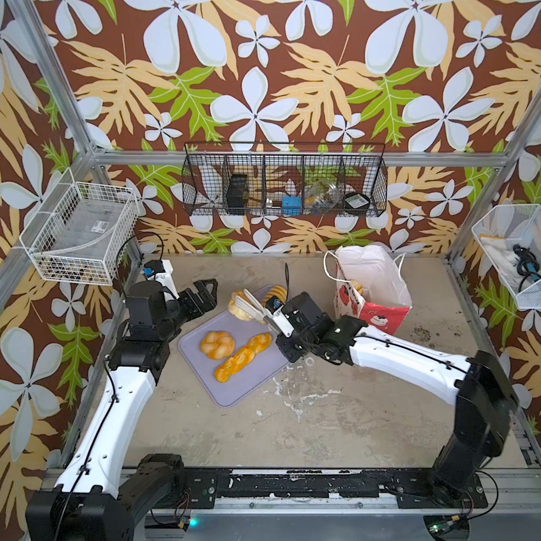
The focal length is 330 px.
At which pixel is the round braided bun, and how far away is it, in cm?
(216, 346), 96.3 cm
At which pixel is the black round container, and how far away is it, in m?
(356, 201), 0.975 m
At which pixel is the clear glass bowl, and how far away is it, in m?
(324, 198), 0.971 m
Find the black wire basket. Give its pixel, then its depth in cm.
(238, 180), 99.4 cm
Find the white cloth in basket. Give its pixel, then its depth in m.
(501, 252), 0.866 m
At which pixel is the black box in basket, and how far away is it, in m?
(236, 191), 1.028 m
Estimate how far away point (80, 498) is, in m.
0.390
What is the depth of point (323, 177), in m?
0.991
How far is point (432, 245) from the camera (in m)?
1.247
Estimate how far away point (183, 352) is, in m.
0.968
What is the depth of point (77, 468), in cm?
40.9
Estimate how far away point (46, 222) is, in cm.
73.2
